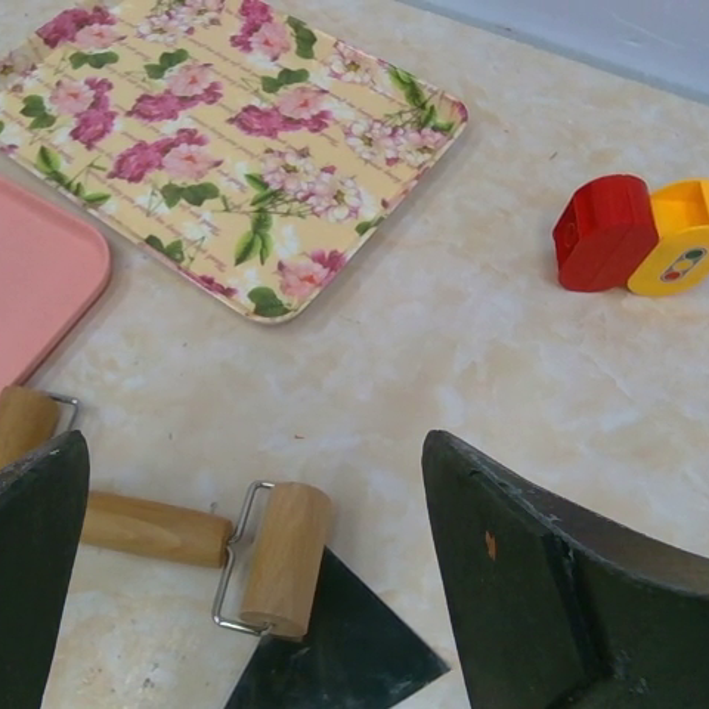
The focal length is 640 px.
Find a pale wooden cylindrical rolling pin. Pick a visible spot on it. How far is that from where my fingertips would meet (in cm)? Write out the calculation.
Where the fingertips would meet: pixel (256, 447), depth ≈ 14.9 cm
Pale wooden cylindrical rolling pin: pixel (293, 535), depth ≈ 28.0 cm
Ahead = object depth - fingertip depth = 28.0 - 14.9 = 13.1 cm
Right of the fingertips ≈ 1.2 cm
Down from the fingertips ≈ 5.7 cm
Distance = √(ahead² + right² + down²) = √(13.1² + 1.2² + 5.7²) = 14.3 cm
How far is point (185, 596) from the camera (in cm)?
30.0
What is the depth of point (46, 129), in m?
0.434
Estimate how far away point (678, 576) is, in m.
0.069
